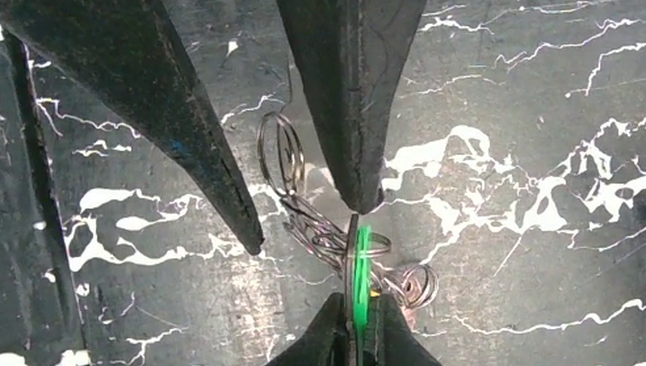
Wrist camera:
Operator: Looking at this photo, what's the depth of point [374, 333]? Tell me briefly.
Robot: From the lens, point [374, 333] is about 10.9 cm away.
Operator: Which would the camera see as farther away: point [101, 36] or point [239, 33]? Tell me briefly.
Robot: Comparing point [101, 36] with point [239, 33], the object at greater depth is point [239, 33].
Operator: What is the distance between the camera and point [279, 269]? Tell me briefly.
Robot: The depth of point [279, 269] is 28.9 cm.
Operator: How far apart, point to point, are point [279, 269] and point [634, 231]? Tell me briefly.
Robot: The vector from point [279, 269] to point [634, 231] has a length of 18.3 cm.
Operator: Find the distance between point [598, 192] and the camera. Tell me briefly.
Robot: In camera coordinates, point [598, 192] has a depth of 27.5 cm.
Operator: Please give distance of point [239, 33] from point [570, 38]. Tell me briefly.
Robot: The estimated distance from point [570, 38] to point [239, 33] is 16.0 cm.
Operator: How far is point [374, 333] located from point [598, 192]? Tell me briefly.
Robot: The actual distance between point [374, 333] and point [598, 192] is close to 21.2 cm.
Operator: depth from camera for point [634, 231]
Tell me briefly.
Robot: In this image, the depth of point [634, 231] is roughly 27.4 cm.
